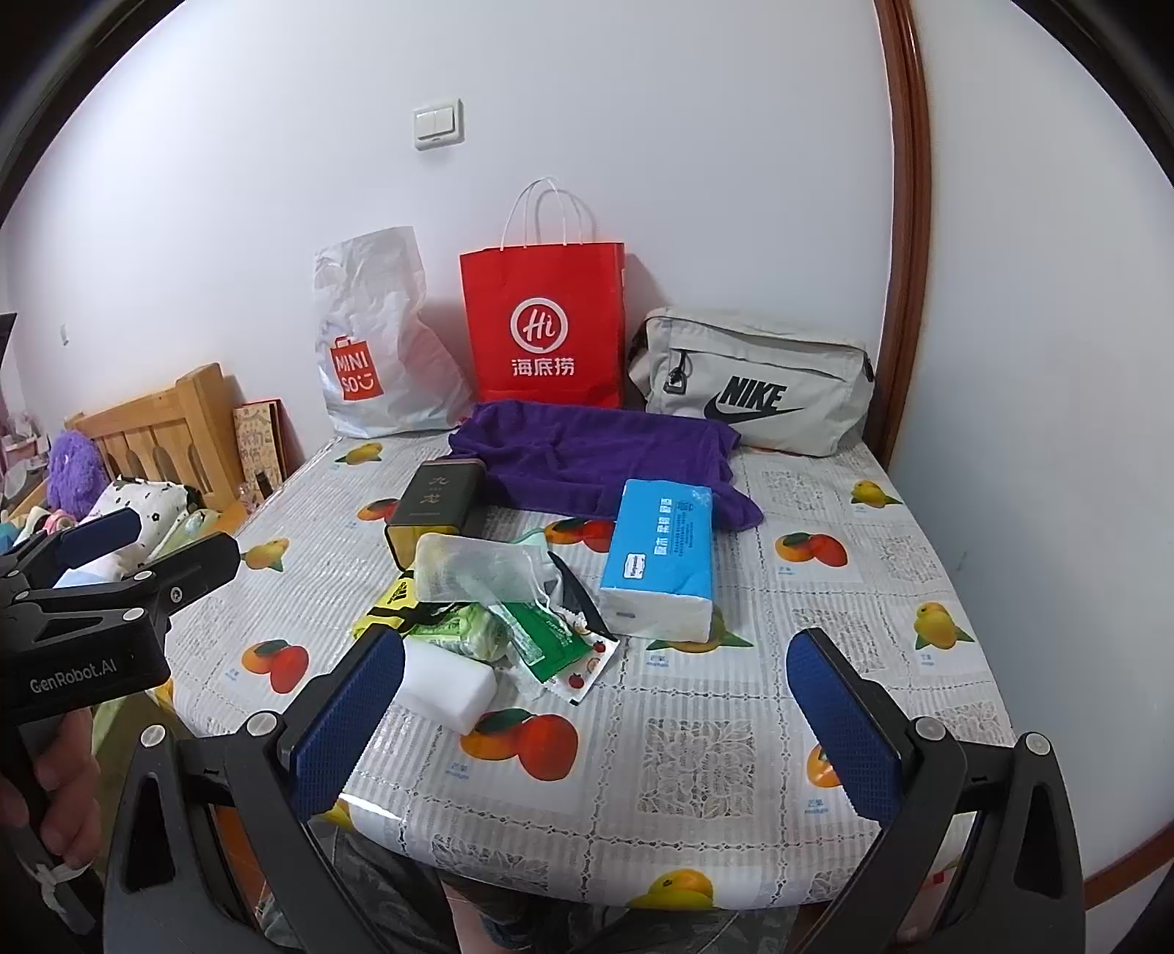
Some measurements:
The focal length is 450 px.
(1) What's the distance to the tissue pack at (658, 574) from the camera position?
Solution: around 0.344 metres
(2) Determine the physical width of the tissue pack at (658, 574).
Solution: around 0.084 metres
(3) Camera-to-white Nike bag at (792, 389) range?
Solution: around 0.583 metres
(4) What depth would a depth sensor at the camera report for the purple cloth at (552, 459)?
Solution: around 0.563 metres
